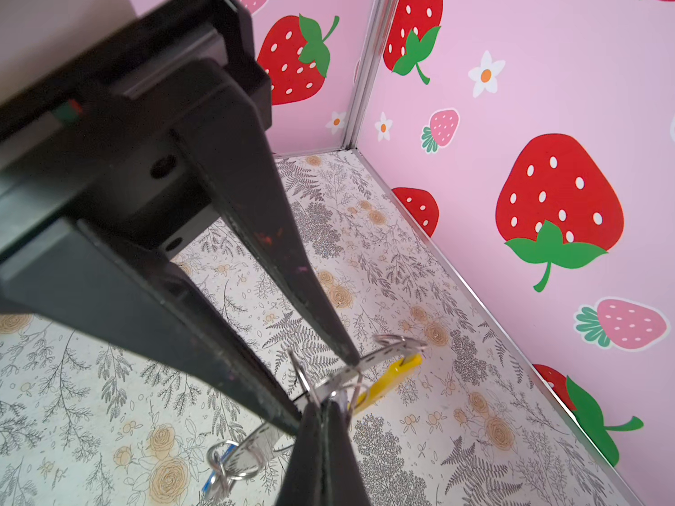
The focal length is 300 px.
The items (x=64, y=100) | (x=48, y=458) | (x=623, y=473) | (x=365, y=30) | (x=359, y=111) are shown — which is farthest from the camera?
(x=359, y=111)

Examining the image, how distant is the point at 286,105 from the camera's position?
71.0 centimetres

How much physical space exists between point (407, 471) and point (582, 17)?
1.911 feet

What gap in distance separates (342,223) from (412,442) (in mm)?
379

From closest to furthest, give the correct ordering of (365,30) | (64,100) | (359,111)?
(64,100) < (365,30) < (359,111)

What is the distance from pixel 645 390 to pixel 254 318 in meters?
0.541

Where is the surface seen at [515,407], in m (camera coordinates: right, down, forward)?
(0.266, 0.217, 0.473)

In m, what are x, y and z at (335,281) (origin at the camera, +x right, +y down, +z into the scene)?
(-0.005, 0.047, 0.539)

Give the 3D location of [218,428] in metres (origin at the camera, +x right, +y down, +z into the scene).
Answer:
(-0.145, 0.200, 0.364)

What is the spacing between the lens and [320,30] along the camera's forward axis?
0.629 meters

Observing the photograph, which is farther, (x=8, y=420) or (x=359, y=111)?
(x=359, y=111)

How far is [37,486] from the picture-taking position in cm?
29.7

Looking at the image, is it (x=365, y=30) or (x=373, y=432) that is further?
(x=365, y=30)

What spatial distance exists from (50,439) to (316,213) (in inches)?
19.48

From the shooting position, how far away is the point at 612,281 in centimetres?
43.1

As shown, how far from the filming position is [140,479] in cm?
31.9

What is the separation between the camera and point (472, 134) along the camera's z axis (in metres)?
0.560

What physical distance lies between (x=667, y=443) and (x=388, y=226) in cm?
49.0

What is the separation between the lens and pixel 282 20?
581 millimetres

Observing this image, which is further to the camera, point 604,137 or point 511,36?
point 511,36

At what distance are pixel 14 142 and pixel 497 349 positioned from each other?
0.603 metres

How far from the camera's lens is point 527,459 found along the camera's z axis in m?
0.431

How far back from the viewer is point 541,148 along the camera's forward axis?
1.544ft
